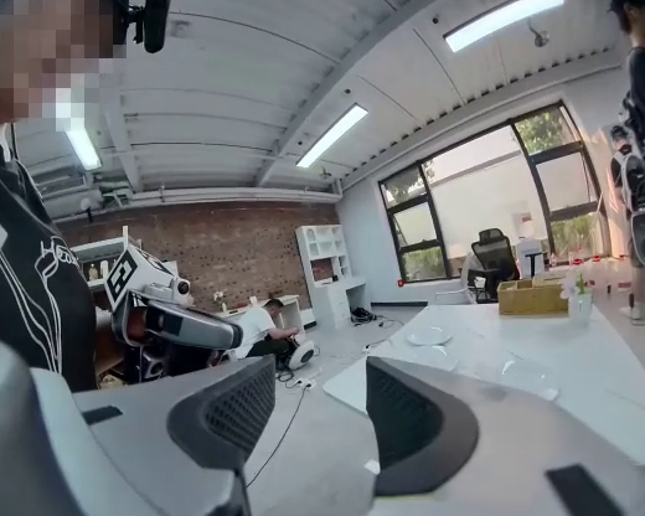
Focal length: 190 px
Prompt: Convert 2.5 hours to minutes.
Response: 150 minutes

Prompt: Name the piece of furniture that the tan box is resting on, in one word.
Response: Table

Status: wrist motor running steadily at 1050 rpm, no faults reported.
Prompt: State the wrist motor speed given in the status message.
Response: 1050 rpm

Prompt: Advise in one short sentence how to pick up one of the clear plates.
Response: Grip it gently by the rim and keep it level.

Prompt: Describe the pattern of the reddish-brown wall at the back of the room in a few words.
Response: Rows of bricks

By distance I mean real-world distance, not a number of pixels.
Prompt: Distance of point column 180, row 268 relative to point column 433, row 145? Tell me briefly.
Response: Looks like 4.47 metres.

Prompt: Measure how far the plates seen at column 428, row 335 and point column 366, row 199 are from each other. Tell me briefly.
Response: Approximately 3.73 metres.

